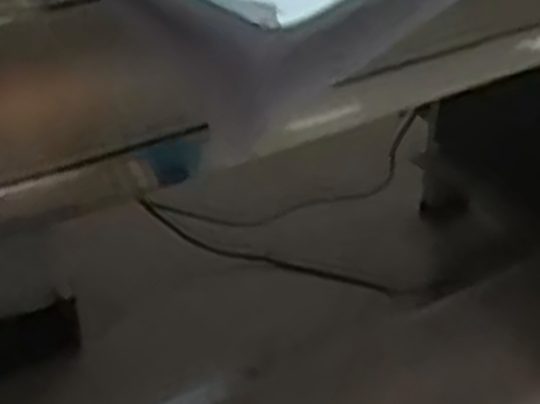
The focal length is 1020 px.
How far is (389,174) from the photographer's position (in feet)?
5.154

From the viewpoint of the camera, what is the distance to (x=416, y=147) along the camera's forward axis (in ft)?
5.125

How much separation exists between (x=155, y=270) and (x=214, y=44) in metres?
0.856

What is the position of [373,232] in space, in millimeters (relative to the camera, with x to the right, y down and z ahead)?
(164, 48, 1615)

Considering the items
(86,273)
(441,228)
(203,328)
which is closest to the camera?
(86,273)

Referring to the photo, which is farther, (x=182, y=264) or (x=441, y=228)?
(x=441, y=228)

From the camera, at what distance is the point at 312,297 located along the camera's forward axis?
1461mm

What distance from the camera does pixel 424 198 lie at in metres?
1.598

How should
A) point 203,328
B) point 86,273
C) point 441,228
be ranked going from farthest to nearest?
point 441,228 > point 203,328 > point 86,273

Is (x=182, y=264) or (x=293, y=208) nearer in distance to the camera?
(x=182, y=264)

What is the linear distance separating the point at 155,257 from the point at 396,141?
0.440 m

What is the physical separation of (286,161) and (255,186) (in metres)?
0.055

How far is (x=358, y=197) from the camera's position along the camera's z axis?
61.53 inches

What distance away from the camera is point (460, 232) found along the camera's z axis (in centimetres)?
164.3

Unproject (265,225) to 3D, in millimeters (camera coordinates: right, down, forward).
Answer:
(-7, 34, 1485)

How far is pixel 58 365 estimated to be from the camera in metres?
1.403

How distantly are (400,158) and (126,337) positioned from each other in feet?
1.653

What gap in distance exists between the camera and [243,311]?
4.732 feet

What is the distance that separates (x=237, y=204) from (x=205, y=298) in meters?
0.138

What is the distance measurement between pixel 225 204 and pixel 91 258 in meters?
0.210

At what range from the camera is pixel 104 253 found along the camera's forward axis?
1.283 m

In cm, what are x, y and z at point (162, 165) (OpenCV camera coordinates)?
(-8.1, -2.8, 76.8)

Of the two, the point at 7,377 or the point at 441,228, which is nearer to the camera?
the point at 7,377
